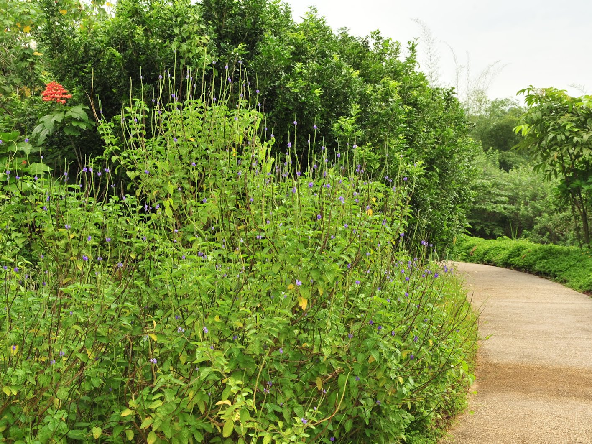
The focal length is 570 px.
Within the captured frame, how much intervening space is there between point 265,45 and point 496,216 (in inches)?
726

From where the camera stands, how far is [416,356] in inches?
136

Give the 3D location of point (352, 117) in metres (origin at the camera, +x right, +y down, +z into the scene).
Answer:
(0.67, -1.25, 6.80)

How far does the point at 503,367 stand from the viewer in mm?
5389

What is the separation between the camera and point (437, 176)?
7.96 metres

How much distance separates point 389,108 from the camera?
7.23 meters

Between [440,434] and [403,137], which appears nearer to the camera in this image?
[440,434]

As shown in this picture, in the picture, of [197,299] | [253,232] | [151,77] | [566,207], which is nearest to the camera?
[197,299]

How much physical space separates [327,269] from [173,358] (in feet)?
2.89

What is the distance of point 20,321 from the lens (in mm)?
2748

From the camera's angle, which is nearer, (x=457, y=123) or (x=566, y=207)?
(x=457, y=123)

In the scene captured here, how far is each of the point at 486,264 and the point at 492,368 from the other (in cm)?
1100

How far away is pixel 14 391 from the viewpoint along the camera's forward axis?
233 cm

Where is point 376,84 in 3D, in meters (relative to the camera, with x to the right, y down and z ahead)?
(1.25, -2.13, 8.83)

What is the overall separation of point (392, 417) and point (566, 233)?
52.1 ft

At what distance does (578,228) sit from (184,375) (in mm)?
11848

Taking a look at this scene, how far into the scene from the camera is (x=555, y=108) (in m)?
11.4

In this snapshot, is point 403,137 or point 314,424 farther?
point 403,137

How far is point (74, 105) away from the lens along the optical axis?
6.07 m

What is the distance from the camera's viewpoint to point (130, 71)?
6.07 metres

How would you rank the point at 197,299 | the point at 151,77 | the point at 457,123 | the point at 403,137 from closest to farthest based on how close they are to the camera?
the point at 197,299 < the point at 151,77 < the point at 403,137 < the point at 457,123

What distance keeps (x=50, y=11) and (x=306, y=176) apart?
4.36 meters

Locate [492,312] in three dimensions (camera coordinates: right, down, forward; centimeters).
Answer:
(267, 123, 782)
